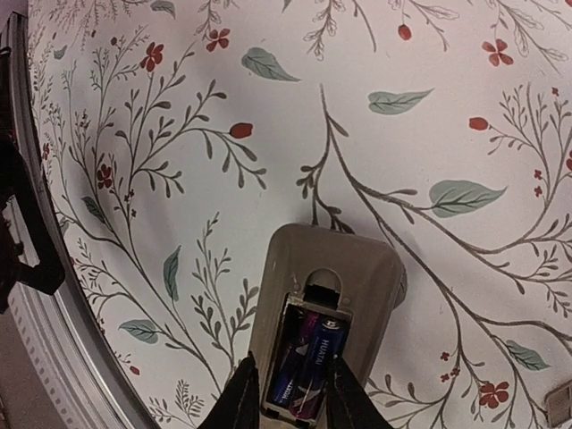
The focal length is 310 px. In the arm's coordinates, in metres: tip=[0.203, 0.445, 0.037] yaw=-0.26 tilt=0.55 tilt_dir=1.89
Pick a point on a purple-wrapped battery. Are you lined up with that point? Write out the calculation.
Purple-wrapped battery: pixel (282, 386)
Where the gripper would land: (299, 357)
Gap right in the picture ≈ -0.006 m
Gap up in the picture ≈ -0.014 m
Picture right, in the arm's axes = (cos(yaw), sin(yaw)) = (cos(-0.26), sin(-0.26)) = (0.966, -0.257)
Picture up, in the arm's axes = (-sin(yaw), cos(yaw)) = (0.257, 0.966)
Move = gap right * picture right + gap up * picture up = -0.006 * (0.966, -0.257) + (-0.014) * (0.257, 0.966) = (-0.009, -0.012) m
Goal = tip + move = (0.203, 0.445) + (-0.009, -0.012) = (0.194, 0.433) m
Length of the move = sqrt((-0.009)^2 + (-0.012)^2) = 0.015 m
Lined up (within 0.02 m)? 0.015 < 0.02, so yes
